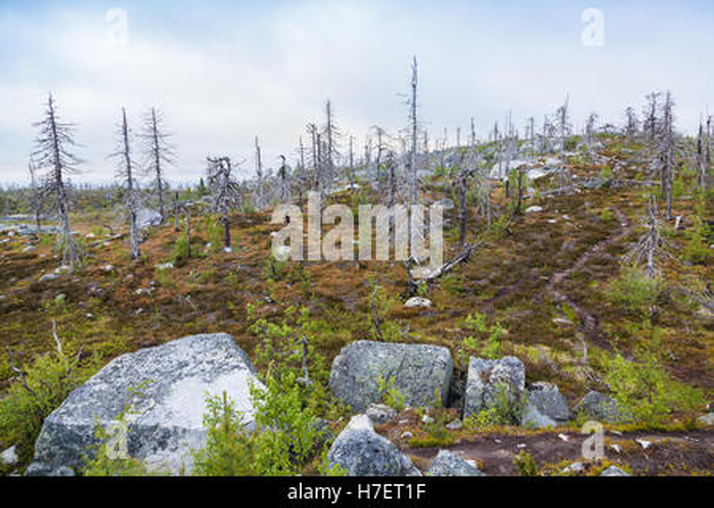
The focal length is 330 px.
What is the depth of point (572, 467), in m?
4.988
